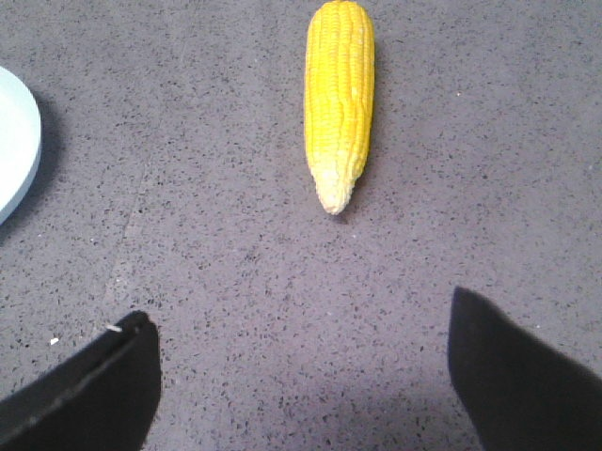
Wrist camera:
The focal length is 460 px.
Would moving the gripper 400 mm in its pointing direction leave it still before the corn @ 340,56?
No.
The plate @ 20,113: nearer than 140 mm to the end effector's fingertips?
No.
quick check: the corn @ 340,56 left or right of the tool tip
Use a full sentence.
The side of the gripper that the corn @ 340,56 is on is the right.
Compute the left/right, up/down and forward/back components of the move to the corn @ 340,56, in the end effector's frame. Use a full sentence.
Using the gripper's own axes, the move from the fingertips to the corn @ 340,56 is 24 mm right, 60 mm up and 243 mm forward.
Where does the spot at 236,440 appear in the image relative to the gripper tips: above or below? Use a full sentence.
In the image, the spot at 236,440 is below the gripper tips.
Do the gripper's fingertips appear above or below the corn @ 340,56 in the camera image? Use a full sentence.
In the camera image, the gripper's fingertips are below the corn @ 340,56.
